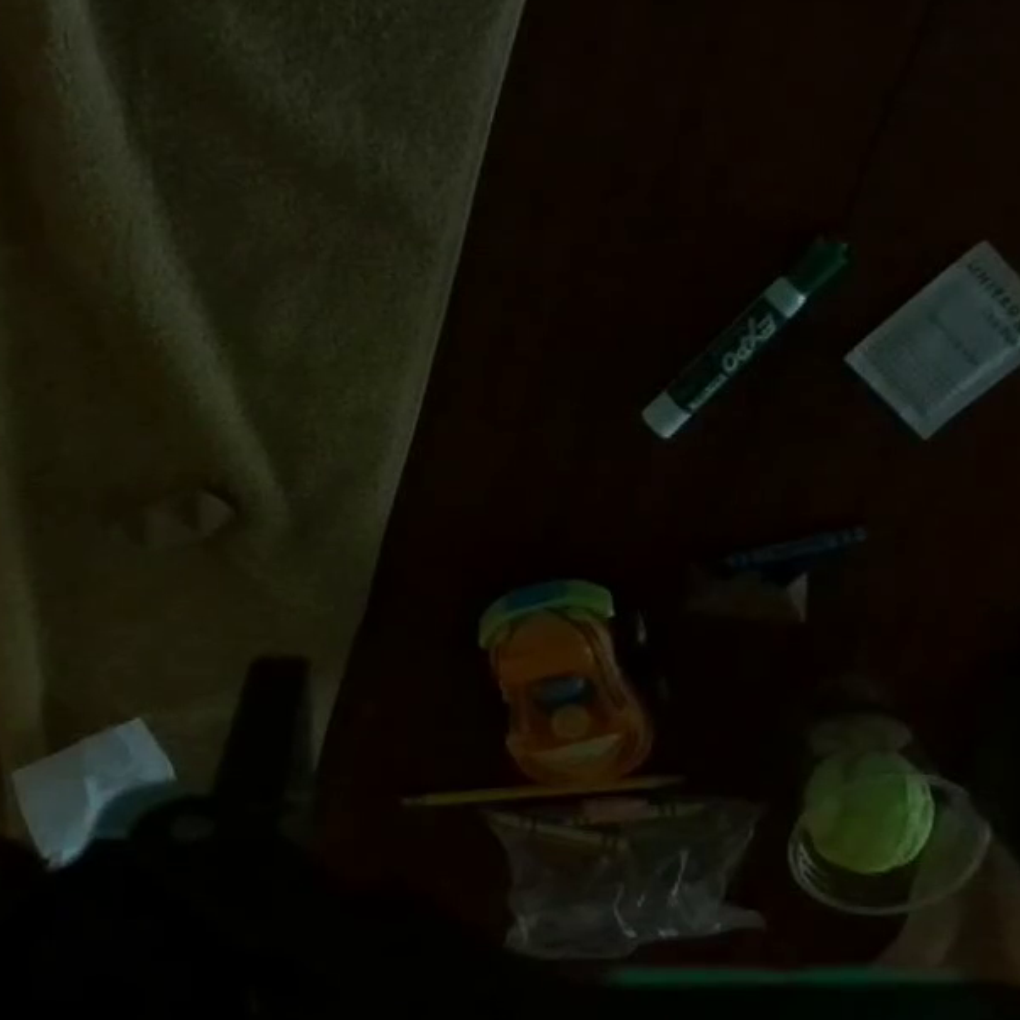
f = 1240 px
The real-world width of the yellow-green ball located at x=870, y=800 is close to 6.2 centimetres.
Checking the yellow-green ball located at x=870, y=800 against the plastic bag located at x=621, y=860, the one with less depth is the yellow-green ball.
